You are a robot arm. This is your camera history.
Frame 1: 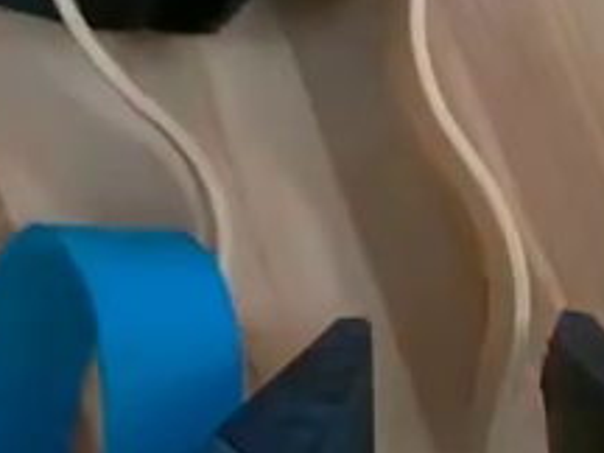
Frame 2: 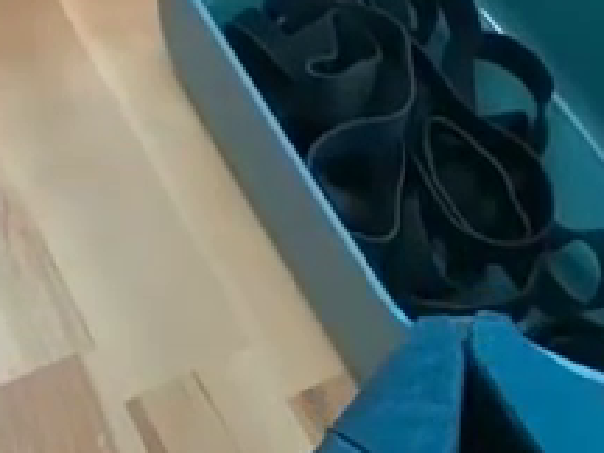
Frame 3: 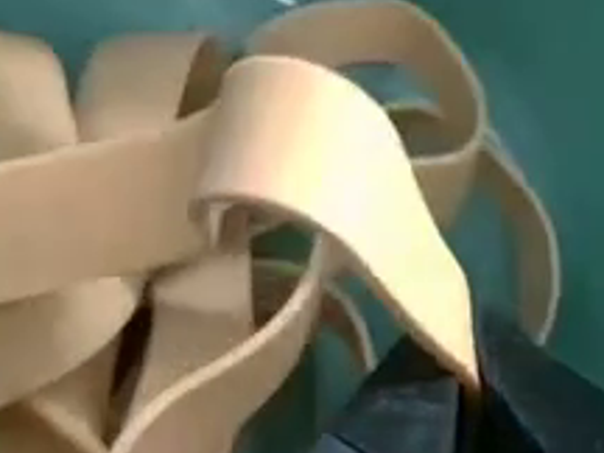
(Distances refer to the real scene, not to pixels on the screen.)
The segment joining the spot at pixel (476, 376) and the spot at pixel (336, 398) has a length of 84 millimetres.
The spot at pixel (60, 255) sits 109 millimetres from the camera.
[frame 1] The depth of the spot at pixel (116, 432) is 95 millimetres.
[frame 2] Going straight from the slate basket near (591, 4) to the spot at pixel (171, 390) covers 229 millimetres.
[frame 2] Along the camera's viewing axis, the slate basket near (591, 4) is 368 millimetres out.
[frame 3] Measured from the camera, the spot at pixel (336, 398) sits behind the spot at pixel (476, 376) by 81 millimetres.
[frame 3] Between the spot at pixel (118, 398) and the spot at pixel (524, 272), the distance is 96 millimetres.
